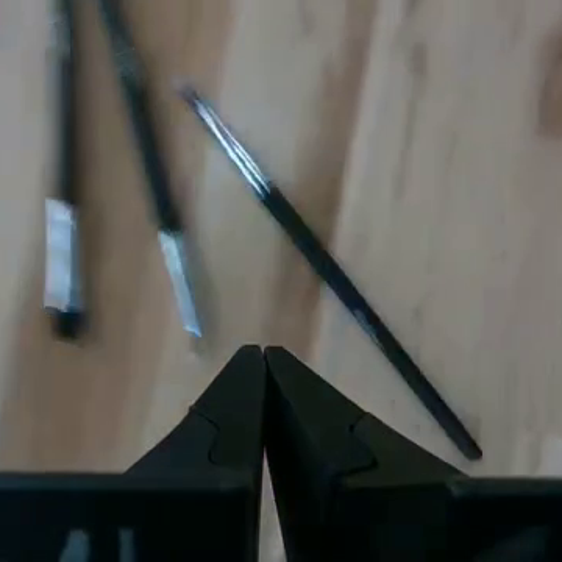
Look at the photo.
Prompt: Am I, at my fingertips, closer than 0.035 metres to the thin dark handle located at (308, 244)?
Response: no

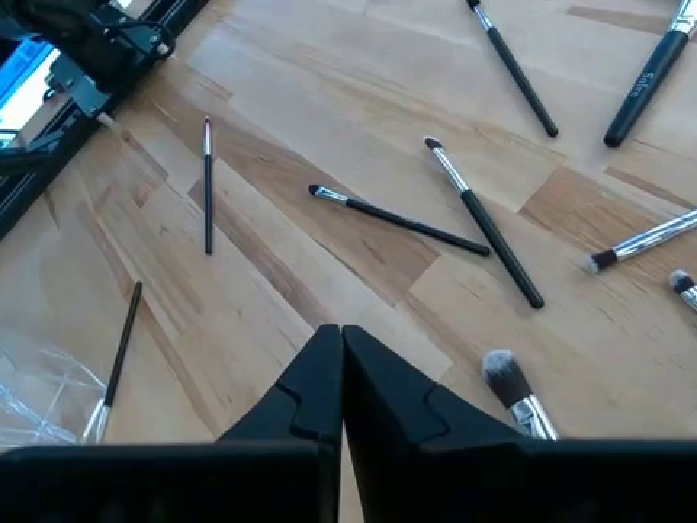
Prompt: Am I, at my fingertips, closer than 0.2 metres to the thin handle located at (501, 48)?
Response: no

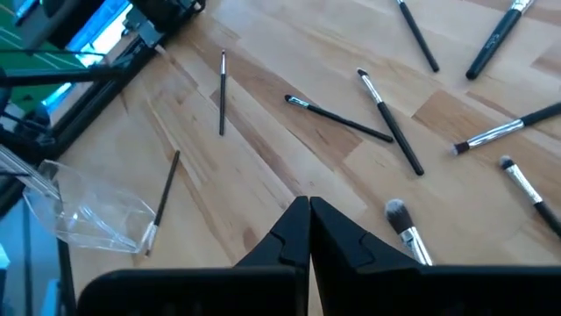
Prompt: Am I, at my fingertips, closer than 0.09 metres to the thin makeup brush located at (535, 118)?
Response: no

